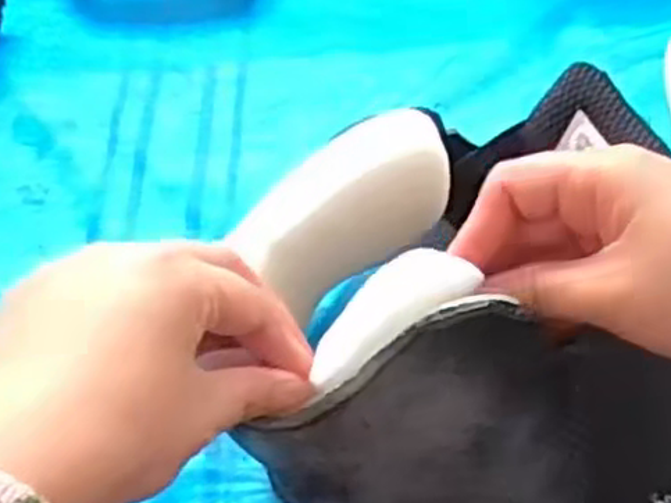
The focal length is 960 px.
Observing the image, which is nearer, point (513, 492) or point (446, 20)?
point (513, 492)

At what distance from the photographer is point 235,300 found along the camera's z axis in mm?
303

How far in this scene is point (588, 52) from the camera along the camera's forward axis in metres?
0.621

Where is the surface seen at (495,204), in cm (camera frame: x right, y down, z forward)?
(5.4, -1.5, 32.3)

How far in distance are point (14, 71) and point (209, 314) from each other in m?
0.436

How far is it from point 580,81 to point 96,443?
22.7cm

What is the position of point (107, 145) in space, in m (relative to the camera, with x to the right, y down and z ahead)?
(-0.134, -0.061, 0.615)

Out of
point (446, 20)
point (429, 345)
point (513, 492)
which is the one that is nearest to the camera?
point (429, 345)

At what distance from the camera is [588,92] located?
14.52 inches

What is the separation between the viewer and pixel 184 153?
1.971ft

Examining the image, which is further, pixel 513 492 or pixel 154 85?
pixel 154 85

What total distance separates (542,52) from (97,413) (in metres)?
0.449

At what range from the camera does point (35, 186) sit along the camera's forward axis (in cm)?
59.2

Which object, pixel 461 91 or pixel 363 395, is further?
pixel 461 91

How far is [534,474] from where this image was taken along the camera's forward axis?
0.367m

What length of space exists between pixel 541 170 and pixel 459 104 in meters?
0.286

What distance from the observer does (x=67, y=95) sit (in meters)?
0.654

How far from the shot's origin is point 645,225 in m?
0.290

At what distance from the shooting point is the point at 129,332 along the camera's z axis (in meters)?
0.265

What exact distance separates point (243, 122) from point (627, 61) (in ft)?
0.796

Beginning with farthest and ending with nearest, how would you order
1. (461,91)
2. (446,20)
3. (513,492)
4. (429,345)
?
1. (446,20)
2. (461,91)
3. (513,492)
4. (429,345)

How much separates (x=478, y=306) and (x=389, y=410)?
4.7 cm

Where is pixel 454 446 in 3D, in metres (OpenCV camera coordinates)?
(0.042, 0.069, 0.332)
